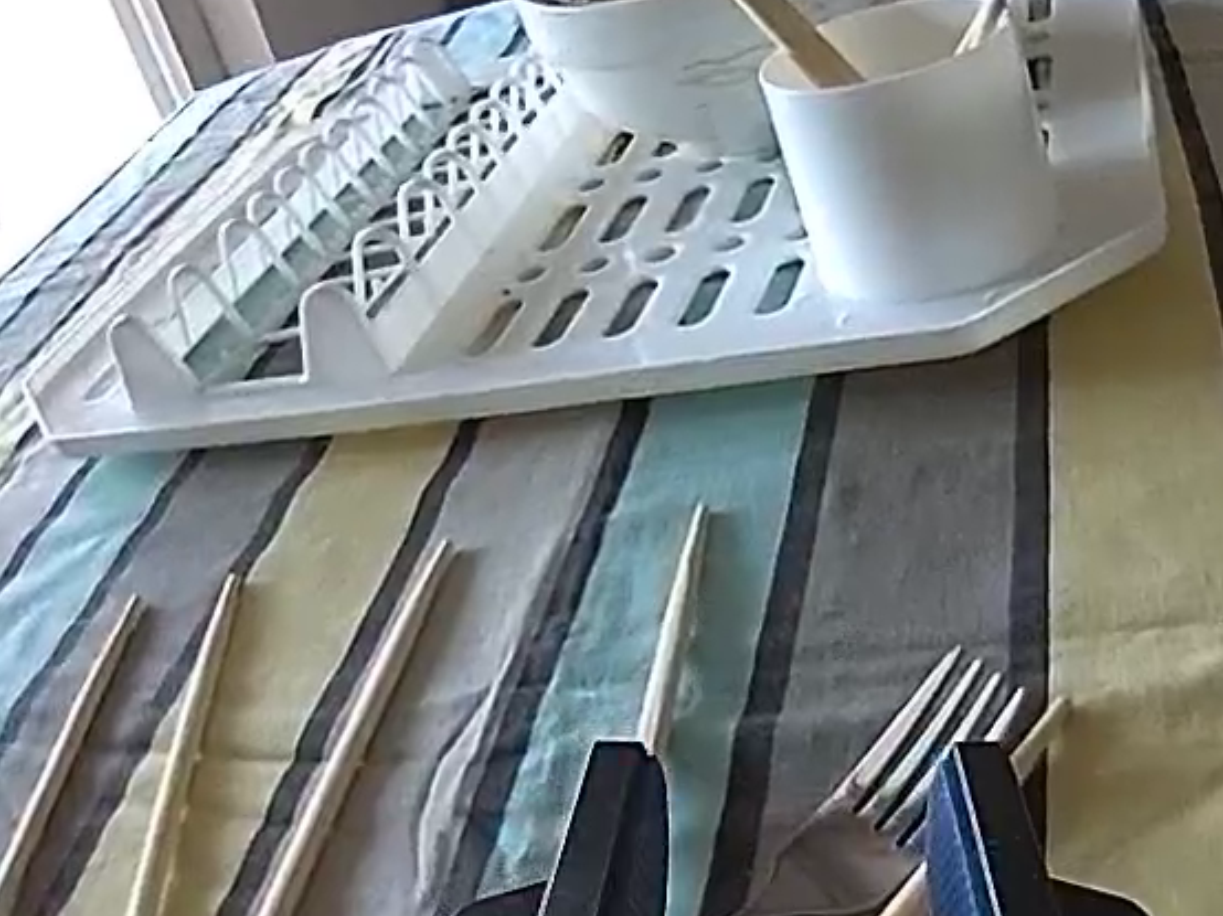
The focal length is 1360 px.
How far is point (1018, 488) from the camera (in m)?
0.295
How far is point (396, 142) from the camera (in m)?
0.553
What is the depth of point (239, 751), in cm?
28.6
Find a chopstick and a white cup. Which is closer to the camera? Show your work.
Chopstick: at (27, 833), depth ≈ 27.3 cm
White cup: at (923, 184), depth ≈ 32.5 cm
Compare the depths: 27.3 < 32.5
Closer: chopstick
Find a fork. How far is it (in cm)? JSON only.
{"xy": [851, 853], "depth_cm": 22.7}
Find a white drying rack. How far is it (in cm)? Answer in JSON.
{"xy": [458, 246], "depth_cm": 43.6}
